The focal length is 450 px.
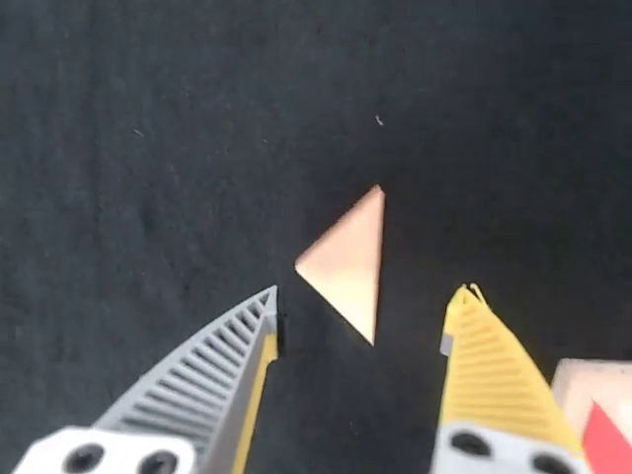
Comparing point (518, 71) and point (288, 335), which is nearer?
point (518, 71)

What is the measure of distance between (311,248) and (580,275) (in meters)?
0.081

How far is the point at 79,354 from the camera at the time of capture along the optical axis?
0.146 meters

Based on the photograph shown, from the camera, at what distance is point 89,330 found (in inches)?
5.63

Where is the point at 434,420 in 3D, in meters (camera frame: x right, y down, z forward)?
(0.044, 0.064, 0.152)

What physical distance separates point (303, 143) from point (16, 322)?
0.107m

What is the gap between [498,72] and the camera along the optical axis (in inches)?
4.70

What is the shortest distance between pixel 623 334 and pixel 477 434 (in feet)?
0.325

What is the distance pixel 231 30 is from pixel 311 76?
2.4 centimetres

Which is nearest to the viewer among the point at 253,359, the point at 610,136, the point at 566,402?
the point at 253,359

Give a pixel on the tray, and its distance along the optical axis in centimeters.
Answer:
(592, 379), 14.4 centimeters

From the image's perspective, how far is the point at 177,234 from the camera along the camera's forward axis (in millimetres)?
133

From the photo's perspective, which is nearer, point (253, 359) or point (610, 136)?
point (253, 359)

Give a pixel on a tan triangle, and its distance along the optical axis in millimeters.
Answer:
(346, 259), 130 millimeters

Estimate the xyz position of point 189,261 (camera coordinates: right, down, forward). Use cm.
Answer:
(-3.5, 0.9, 13.6)

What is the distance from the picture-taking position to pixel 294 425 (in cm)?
15.3

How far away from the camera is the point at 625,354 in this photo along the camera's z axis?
0.473ft

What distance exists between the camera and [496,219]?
0.430ft

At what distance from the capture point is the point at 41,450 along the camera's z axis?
70mm
